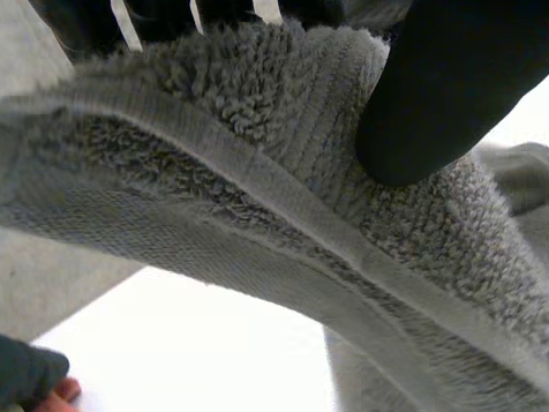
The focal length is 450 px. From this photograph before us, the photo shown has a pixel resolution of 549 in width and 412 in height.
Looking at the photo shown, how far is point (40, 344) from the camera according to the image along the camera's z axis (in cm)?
64.6

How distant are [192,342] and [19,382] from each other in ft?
0.567

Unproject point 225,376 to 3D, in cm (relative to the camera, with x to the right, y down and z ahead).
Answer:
(-4.4, 15.5, 41.8)

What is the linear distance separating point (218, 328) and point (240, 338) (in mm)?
43

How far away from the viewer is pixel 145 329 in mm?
555

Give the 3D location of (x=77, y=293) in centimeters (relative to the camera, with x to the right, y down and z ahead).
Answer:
(-30.2, 13.5, 70.7)

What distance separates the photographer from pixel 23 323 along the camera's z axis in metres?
0.669

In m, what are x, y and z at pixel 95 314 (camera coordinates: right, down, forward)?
(-0.253, 0.153, 0.650)

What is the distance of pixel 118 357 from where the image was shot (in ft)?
1.719

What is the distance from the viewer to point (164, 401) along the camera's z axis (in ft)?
1.385

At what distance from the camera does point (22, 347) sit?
1.229 feet

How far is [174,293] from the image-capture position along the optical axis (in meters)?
0.612

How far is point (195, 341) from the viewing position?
490 millimetres

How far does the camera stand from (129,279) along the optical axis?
713 mm

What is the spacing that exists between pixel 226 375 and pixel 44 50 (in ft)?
1.660

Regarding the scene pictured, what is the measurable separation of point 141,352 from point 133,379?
0.042 m
